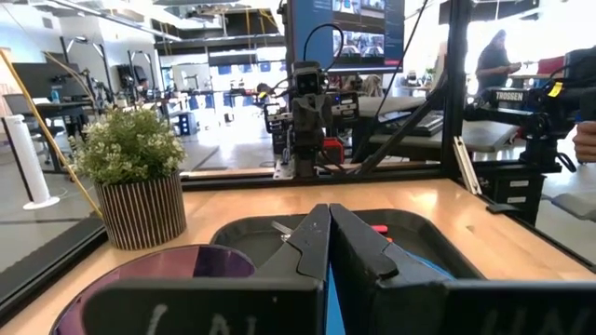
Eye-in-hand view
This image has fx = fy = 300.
Operator: What's the depth of the black metal arm segment located at (508,96) in this frame, in centimeters? Round it.
Robot: I'd say 76 cm.
Operator: closer one? the spot at pixel (53,67) / the spot at pixel (325,173)
Robot: It looks like the spot at pixel (325,173) is nearer.
Operator: distance from camera to the spot at pixel (100,310), in centimeters? Round it.
Robot: Roughly 4 cm from the viewpoint.
Operator: Is the spot at pixel (577,257) nearer the camera than the spot at pixel (81,18), or is it the reverse?
Robot: The spot at pixel (577,257), I think.
Operator: Distance of the spot at pixel (100,310) relative to the spot at pixel (53,67), in centimeters? Round it.
Robot: It's about 492 cm.
Operator: Kindly provide the distance between the spot at pixel (227,30) and the black metal arm segment located at (508,96). Answer in centimeters. Round it.
Robot: roughly 516 cm
